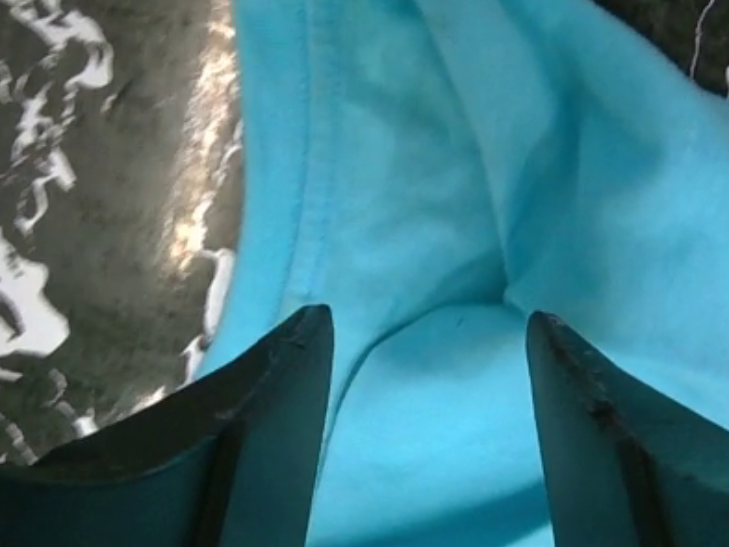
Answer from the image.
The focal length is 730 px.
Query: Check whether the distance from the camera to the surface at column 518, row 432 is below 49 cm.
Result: Yes.
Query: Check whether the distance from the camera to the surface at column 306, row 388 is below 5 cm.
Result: No.
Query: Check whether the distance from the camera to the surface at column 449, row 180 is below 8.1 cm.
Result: No.
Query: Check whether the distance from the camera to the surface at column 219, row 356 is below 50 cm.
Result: Yes.
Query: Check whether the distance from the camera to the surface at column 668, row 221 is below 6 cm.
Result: No.
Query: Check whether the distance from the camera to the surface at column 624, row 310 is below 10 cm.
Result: No.
